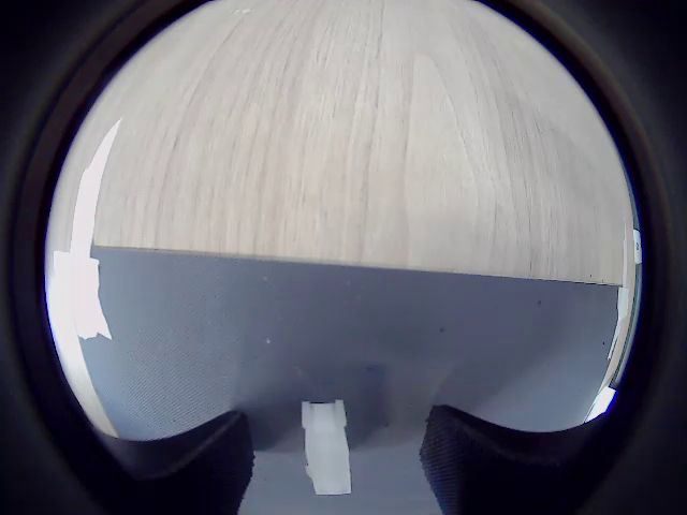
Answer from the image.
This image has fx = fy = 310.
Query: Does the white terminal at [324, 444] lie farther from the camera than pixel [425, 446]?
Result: no
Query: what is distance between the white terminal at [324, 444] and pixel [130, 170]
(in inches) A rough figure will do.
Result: 4
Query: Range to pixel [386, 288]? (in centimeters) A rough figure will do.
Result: 8
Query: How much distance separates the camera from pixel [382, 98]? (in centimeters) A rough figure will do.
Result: 8
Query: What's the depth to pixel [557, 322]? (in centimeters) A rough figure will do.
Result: 9
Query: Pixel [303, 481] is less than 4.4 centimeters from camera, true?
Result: no
